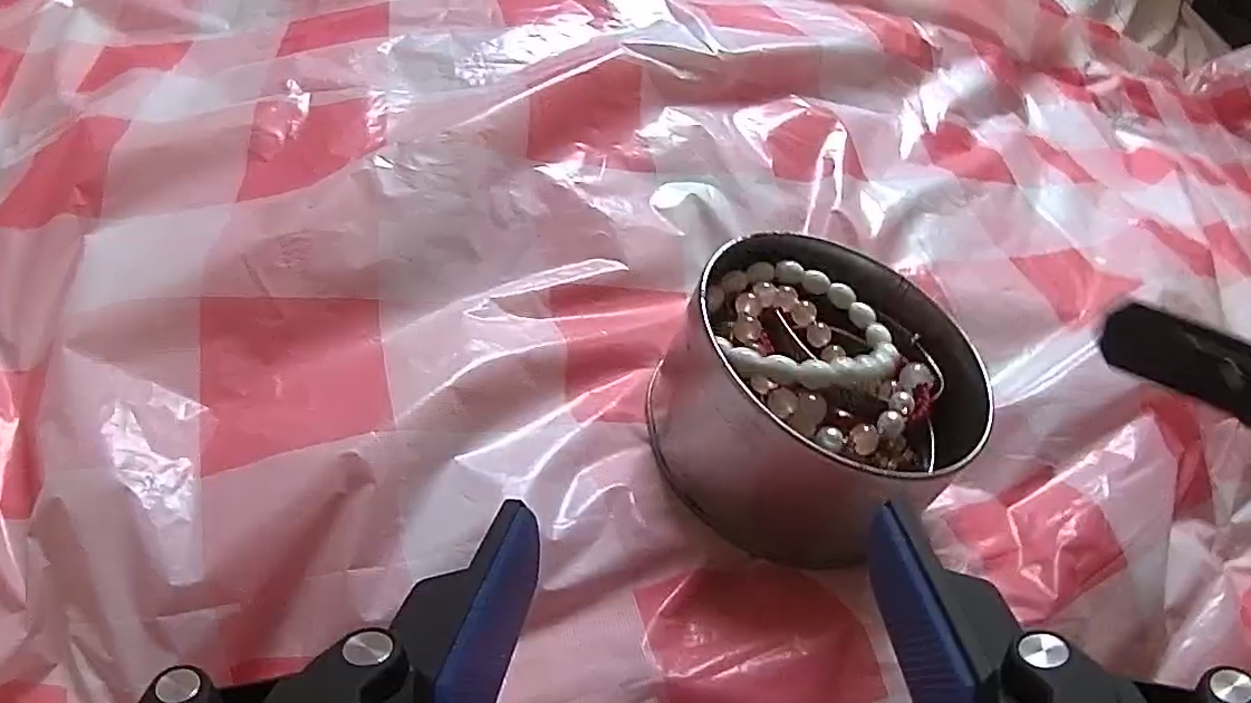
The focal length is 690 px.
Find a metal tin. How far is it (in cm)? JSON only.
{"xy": [794, 502], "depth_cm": 17.5}
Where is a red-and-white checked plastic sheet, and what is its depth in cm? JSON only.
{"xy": [217, 276], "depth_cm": 16.6}
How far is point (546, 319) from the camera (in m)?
0.212
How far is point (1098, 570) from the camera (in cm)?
19.5
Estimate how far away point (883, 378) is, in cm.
19.7
